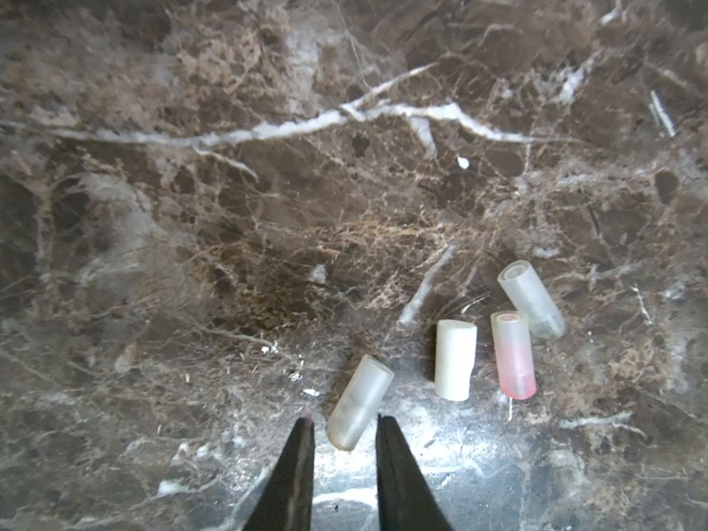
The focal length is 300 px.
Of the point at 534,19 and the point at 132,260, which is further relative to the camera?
the point at 534,19

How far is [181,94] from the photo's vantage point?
114 millimetres

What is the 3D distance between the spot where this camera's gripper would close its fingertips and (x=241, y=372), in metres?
0.06

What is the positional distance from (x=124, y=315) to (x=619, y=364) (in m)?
0.25

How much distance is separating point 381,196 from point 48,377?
0.491 feet

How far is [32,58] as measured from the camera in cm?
10.3

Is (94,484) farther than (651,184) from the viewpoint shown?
No

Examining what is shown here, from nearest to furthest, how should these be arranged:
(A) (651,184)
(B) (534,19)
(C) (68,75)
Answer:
(C) (68,75), (B) (534,19), (A) (651,184)

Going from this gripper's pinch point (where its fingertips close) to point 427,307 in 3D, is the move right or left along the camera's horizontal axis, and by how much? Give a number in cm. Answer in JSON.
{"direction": "right", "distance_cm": 3.7}

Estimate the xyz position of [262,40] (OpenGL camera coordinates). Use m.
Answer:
(-0.037, 0.085, -0.119)

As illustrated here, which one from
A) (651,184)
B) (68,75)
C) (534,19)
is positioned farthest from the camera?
(651,184)

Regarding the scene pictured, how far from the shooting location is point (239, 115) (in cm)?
11.9

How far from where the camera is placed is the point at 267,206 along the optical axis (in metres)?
0.12

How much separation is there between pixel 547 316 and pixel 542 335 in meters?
0.01

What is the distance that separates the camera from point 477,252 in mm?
145

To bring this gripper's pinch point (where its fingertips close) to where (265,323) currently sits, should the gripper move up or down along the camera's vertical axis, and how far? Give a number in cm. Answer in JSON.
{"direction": "up", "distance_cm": 2.7}

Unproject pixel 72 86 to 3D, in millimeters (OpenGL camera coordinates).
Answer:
(-104, 62, -106)

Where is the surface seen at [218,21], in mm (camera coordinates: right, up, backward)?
(-53, 90, -115)

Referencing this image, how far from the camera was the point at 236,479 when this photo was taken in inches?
5.08

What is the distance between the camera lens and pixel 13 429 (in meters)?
0.11

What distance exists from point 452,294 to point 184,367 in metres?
0.12

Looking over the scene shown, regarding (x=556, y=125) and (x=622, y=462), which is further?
(x=622, y=462)

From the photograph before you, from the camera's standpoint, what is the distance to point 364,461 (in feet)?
0.46

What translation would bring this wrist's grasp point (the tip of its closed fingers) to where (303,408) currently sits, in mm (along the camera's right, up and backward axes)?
(-20, -10, -38)

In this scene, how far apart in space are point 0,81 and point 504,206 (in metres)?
0.21

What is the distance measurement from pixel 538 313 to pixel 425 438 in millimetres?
78

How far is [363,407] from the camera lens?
13.0cm
